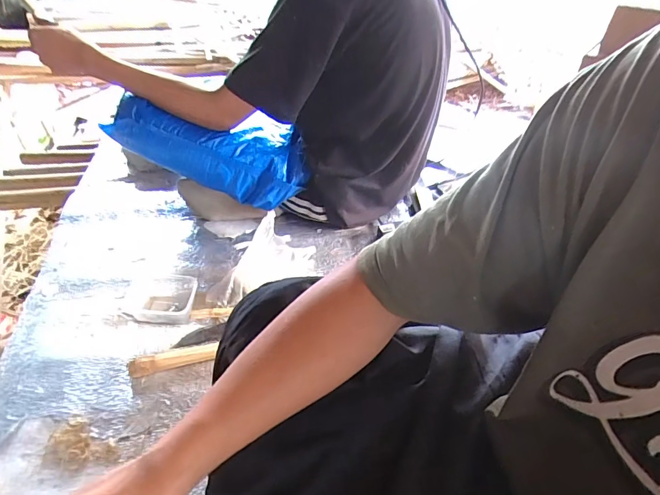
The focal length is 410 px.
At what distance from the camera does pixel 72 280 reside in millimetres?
742

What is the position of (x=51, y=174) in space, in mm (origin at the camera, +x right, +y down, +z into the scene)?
(-718, -188, 1050)

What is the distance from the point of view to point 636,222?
22.0 centimetres

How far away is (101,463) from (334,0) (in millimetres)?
637

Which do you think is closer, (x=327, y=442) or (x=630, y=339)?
(x=630, y=339)

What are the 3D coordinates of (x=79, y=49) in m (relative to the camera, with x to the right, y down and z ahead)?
(-0.429, -0.338, 0.699)

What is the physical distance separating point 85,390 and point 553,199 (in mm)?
633

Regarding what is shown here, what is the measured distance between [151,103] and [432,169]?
0.647m

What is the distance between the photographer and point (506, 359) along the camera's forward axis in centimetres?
38.6

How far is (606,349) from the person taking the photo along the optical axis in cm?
26.5

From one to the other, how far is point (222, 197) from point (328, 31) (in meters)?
0.409

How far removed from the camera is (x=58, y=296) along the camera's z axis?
71.5cm

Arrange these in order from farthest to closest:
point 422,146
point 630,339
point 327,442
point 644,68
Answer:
point 422,146, point 327,442, point 630,339, point 644,68

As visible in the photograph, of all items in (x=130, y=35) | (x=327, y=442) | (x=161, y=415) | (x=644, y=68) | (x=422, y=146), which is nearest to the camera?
(x=644, y=68)

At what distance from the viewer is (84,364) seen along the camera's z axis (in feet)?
2.010

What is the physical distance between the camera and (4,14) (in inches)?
55.78

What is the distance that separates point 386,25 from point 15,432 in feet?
2.510

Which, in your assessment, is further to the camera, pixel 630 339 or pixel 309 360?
pixel 309 360

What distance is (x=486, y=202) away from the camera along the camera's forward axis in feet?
0.935

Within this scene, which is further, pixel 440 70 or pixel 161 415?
pixel 440 70

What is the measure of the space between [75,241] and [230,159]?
0.369 metres

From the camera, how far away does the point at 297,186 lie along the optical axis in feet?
2.692

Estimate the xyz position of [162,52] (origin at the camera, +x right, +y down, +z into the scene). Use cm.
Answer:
(-60.3, -70.2, 146.6)
